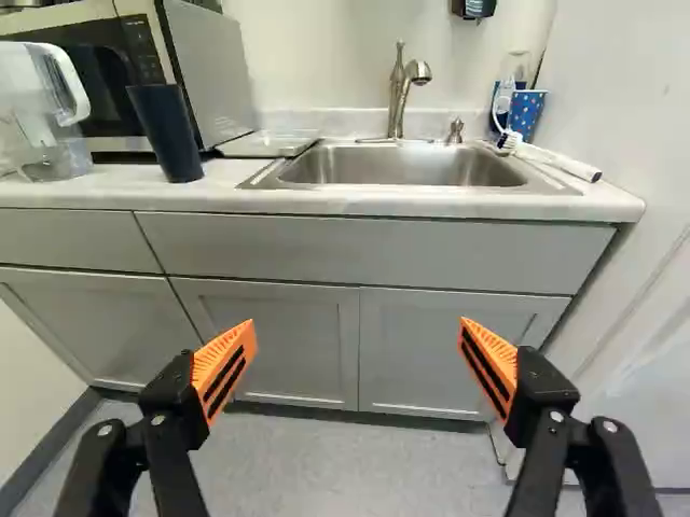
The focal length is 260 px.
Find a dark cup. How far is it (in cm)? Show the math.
Position in the image: (159, 102)
Edges: (148, 138), (188, 122)
Size in the image = √((188 - 148)² + (138 - 122)²) = 43 px
True size ≈ 7.3 cm
Distance from the camera = focal length × true size / size in the image = 260 × 7.3 / 43 = 44.1 cm
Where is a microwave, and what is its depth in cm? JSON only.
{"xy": [123, 43], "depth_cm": 46.8}
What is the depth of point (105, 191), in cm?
46.6
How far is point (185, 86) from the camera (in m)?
0.510
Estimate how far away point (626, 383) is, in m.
0.395
